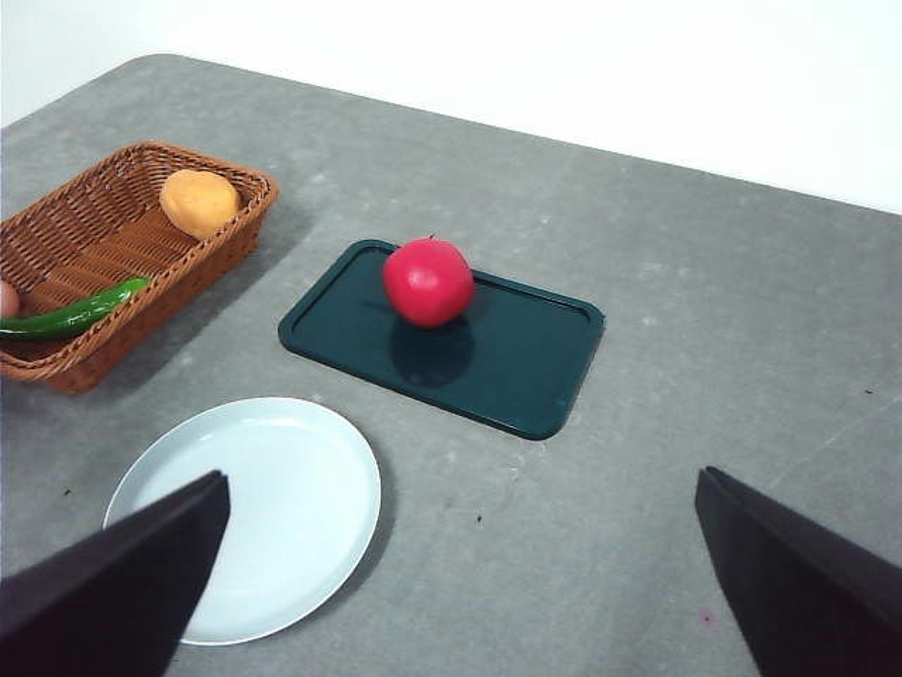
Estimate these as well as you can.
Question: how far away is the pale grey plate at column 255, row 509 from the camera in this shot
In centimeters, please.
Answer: 45.0 cm

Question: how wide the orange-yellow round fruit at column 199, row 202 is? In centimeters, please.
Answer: 7.5 cm

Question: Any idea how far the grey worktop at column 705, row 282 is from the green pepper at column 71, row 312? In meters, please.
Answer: 0.573 m

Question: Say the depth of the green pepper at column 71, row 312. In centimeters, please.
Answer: 53.1 cm

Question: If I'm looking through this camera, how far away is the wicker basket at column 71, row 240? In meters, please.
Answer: 0.623 m

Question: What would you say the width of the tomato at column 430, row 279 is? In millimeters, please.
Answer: 76 mm

